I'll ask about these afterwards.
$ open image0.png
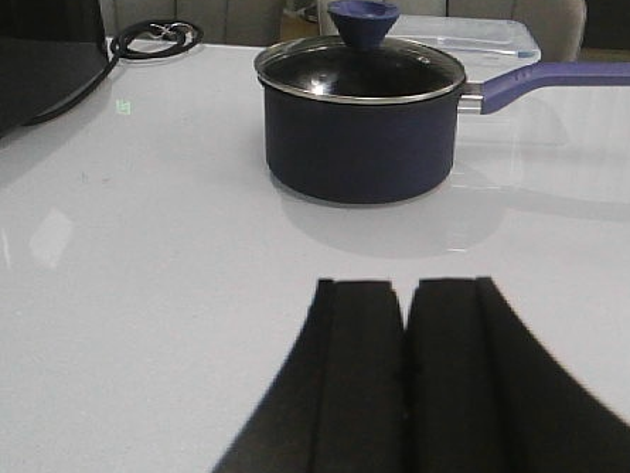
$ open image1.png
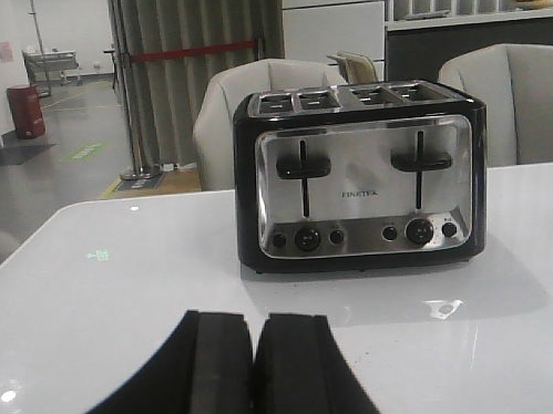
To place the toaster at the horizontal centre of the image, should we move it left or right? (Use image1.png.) left
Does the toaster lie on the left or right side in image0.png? left
